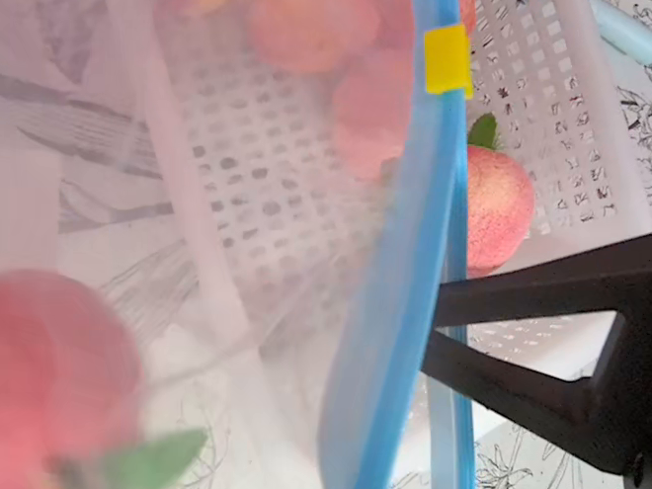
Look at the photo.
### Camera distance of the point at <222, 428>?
34.4 cm.

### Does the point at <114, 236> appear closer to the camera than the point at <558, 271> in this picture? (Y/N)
N.

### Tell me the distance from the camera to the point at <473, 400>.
17.8 cm.

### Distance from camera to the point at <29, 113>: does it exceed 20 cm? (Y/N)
Y.

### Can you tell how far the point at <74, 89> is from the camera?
33.2 cm.

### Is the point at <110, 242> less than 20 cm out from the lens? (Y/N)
N.

